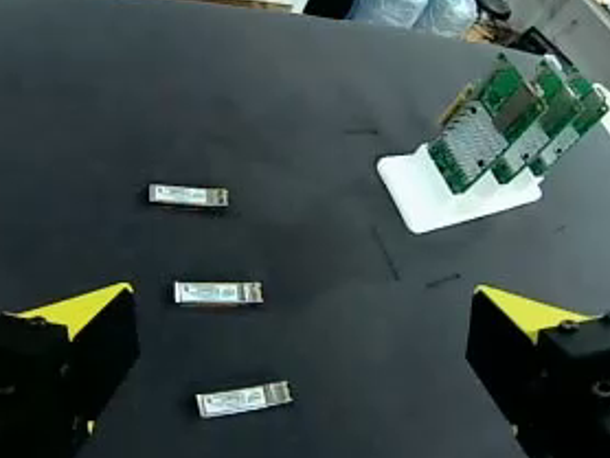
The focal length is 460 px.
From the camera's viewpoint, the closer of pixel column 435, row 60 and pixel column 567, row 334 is pixel column 567, row 334.
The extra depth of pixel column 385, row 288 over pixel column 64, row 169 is 2.8 inches.
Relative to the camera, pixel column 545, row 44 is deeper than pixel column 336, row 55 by 77.2 inches.
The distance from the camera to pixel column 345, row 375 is 11.9 inches.
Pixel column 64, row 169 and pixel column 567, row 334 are 11.9 inches apart.
